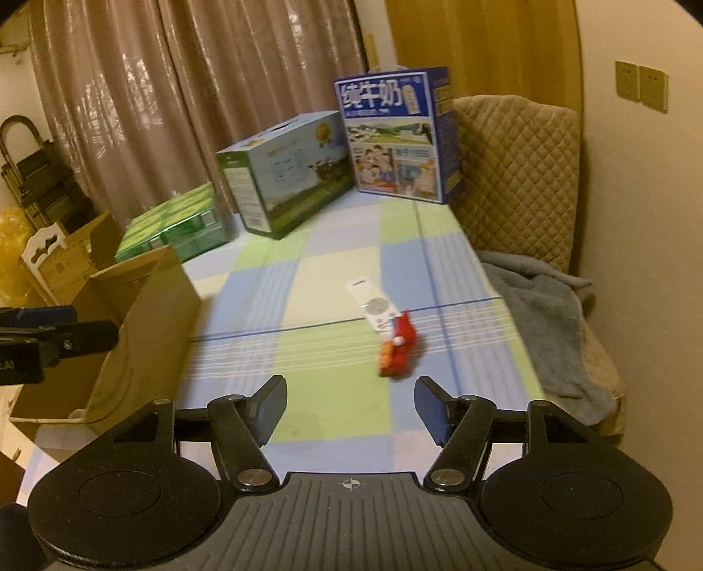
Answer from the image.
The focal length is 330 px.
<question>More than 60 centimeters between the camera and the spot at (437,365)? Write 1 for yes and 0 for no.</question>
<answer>0</answer>
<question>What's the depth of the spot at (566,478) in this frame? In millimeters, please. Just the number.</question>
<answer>49</answer>
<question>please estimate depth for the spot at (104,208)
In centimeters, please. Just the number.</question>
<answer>158.9</answer>
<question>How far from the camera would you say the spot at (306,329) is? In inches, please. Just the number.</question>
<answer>17.8</answer>
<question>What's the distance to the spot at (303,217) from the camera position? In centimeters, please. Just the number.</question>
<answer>69.0</answer>
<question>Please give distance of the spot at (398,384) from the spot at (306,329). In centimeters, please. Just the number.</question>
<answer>16.0</answer>
